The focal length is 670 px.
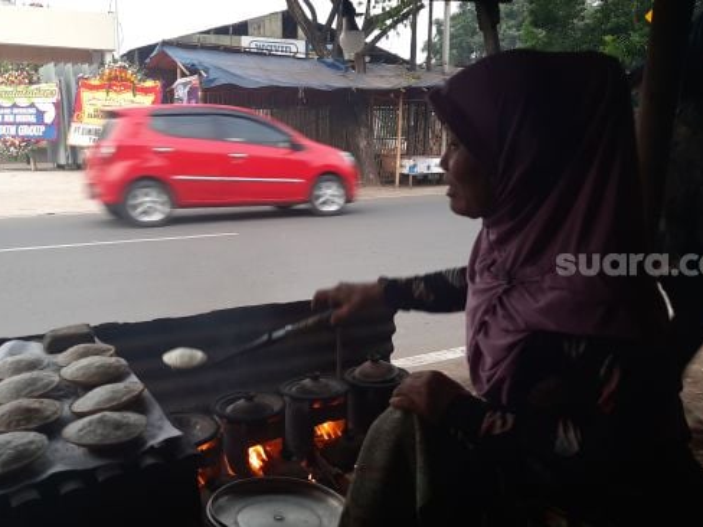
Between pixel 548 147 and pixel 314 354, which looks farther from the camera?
pixel 314 354

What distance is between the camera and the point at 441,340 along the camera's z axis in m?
4.84

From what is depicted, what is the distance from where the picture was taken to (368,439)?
64.4 inches

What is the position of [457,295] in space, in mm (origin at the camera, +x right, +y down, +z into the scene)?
(326, 100, 2097)

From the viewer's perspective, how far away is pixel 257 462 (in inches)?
105

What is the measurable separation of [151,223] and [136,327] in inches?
262

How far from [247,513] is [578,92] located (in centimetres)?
166

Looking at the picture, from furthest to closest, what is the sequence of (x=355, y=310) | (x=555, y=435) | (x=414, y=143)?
(x=414, y=143) → (x=355, y=310) → (x=555, y=435)

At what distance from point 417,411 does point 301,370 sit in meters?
1.56

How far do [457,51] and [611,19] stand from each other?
65.6ft

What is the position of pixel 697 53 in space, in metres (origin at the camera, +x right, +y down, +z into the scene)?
(1.40, -0.85, 2.79)

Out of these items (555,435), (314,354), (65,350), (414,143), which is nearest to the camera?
(555,435)

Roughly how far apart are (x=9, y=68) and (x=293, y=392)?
18.5 metres

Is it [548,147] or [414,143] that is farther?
[414,143]

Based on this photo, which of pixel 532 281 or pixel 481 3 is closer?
pixel 532 281

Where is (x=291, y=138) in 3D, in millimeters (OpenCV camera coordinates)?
(-878, -1826, 9836)

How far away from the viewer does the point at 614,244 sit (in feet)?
4.71

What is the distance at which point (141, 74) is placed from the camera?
1731cm

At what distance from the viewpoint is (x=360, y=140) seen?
15.0m

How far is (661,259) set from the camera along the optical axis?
2.88 metres

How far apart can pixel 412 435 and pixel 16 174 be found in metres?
17.0

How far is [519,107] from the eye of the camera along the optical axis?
1502 mm

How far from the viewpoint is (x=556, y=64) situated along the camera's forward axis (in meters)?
1.56
